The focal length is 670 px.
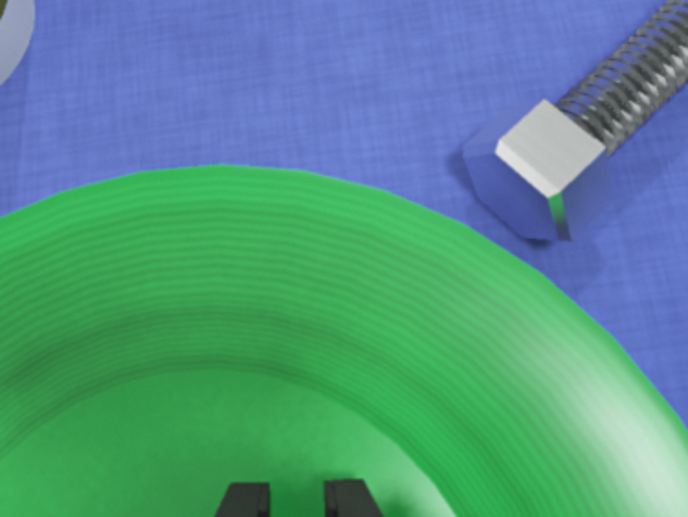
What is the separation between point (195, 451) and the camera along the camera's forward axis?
164mm

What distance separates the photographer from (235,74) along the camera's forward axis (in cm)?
20.1

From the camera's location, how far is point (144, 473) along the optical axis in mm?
162

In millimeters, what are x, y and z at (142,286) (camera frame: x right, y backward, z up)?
(-52, -170, -7)

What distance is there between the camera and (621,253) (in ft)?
0.58

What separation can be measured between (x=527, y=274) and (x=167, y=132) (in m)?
0.11

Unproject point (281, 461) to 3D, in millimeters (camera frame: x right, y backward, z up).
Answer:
(-15, -162, -50)

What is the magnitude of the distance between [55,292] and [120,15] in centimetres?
9.5

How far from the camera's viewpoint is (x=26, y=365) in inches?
6.58

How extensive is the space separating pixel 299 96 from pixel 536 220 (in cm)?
7.8

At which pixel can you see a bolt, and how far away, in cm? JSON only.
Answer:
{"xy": [619, 96], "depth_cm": 16.7}

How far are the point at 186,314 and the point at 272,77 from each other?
0.254 feet

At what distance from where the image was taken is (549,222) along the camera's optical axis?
16.1 centimetres

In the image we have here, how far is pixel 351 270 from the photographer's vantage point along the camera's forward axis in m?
0.17

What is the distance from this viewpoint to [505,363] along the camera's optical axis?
0.520ft
